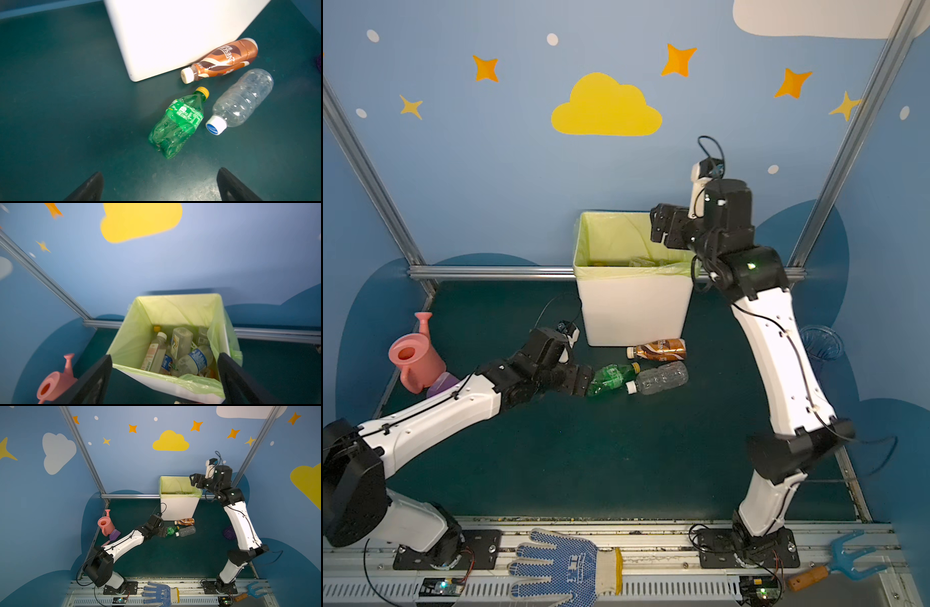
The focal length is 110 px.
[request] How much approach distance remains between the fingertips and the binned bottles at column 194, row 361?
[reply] 161 mm
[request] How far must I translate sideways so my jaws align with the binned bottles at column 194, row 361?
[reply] 105 mm to the right
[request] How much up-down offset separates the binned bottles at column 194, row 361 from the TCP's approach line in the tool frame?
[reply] 238 mm down
